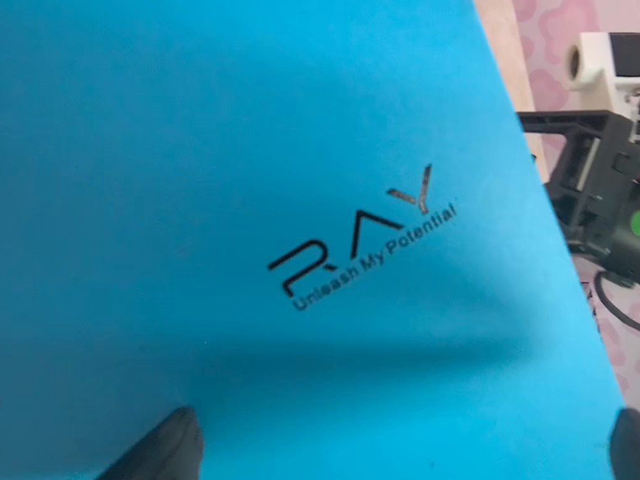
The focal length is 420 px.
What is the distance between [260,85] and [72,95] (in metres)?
0.038

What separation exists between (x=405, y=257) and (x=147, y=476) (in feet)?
0.214

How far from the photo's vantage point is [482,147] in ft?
0.337

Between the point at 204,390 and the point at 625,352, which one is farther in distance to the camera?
the point at 625,352

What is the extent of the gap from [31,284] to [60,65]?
1.70 inches

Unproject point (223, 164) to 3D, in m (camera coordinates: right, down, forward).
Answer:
(-0.021, -0.017, 0.103)

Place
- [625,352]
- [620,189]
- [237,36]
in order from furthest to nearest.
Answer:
1. [625,352]
2. [620,189]
3. [237,36]

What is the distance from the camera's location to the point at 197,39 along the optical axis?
9.8cm

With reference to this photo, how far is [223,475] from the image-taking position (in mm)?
115

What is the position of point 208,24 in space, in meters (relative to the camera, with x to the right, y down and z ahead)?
(-0.024, -0.046, 0.097)

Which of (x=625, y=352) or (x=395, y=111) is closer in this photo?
(x=395, y=111)

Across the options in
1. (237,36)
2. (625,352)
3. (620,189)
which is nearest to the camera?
(237,36)

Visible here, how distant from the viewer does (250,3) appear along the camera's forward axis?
9.7 cm

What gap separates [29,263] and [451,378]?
0.099 m

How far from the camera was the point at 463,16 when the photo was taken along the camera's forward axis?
99 millimetres

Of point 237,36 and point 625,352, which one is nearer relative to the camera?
point 237,36

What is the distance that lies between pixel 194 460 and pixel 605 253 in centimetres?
22.2

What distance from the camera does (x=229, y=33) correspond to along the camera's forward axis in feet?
0.322

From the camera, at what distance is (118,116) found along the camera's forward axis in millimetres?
100

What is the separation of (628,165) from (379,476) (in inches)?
7.36

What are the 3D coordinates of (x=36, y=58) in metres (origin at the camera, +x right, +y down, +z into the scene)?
(-0.057, -0.036, 0.097)

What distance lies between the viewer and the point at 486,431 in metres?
0.109

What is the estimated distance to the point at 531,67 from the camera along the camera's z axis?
21.28 inches
